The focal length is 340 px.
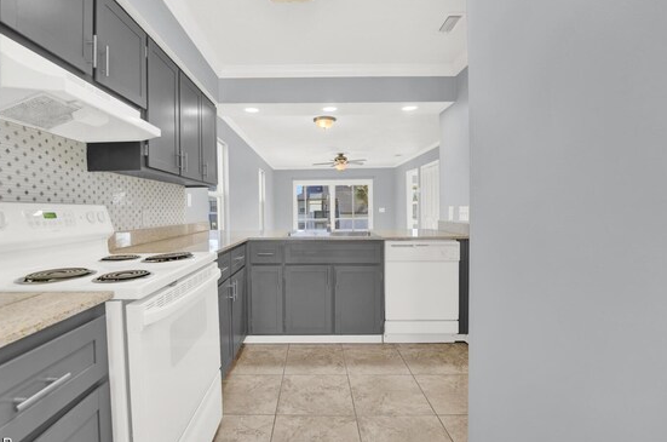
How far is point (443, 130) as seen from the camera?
12.1 feet

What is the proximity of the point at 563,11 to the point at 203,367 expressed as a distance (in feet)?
5.77

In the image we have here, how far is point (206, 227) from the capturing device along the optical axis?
349 centimetres

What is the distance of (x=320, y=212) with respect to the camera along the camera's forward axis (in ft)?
33.6

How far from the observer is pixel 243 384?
230 centimetres

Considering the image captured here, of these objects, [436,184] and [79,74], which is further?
[436,184]

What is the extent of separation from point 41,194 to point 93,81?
557mm

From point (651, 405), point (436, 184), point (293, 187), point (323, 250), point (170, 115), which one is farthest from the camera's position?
point (293, 187)

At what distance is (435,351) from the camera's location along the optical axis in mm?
2939

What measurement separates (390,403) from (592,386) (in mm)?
1654

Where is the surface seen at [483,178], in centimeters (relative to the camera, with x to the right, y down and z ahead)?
(46, -13, 108)

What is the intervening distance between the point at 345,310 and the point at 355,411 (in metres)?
1.01

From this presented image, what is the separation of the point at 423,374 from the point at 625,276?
2.15m

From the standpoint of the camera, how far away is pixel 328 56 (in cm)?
296

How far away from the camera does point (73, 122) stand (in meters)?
1.34

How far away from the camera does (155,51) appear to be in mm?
1907

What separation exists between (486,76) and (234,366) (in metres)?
2.48

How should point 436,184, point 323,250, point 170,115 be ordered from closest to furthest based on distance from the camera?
point 170,115 < point 323,250 < point 436,184

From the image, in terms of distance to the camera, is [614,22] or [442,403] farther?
[442,403]

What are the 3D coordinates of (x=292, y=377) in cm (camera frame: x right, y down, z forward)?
(-29, 108, 241)

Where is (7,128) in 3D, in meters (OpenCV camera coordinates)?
(-1.30, -0.37, 1.28)

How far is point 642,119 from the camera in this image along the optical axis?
563 mm
